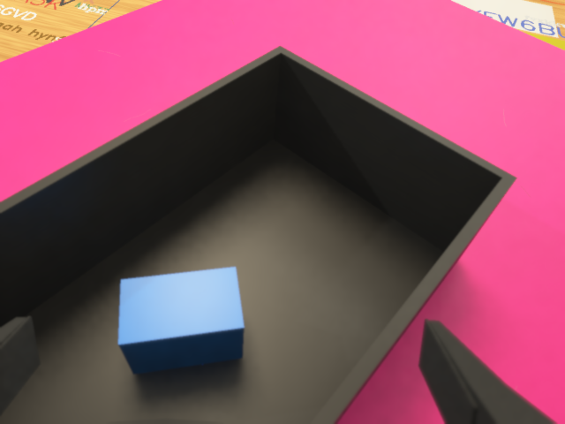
Give the along-axis distance from the fingertip plane to the block. -> Roughly 29 millimeters
tool tip to the bin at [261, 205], in tool frame -> Right 4 millimeters, up 0 millimeters, forward 100 millimeters
Question for the scene: gripper goes 310 millimeters ahead in its facing direction — is the point at [279, 32] still beyond it? -> No
How far is the point at [339, 370] from where the fingertips are? -> Roughly 65 millimeters
Follow the gripper's pointing line: does it get within 10 millimeters of the block? -> No
in my own camera frame should I move up or down so I'm pointing straight at the point at [279, 32] -> Up
